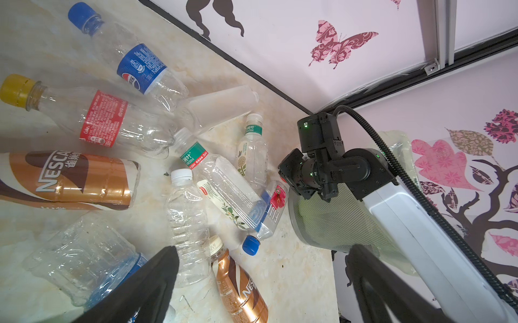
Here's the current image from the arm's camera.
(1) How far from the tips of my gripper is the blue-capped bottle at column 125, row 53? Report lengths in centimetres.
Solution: around 29.9 cm
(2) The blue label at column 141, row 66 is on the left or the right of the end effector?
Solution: left
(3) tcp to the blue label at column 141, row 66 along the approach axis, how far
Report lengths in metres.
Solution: around 0.219 m
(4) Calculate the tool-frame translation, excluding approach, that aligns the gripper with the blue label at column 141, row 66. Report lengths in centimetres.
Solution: 16.7 cm to the left / 7.6 cm up
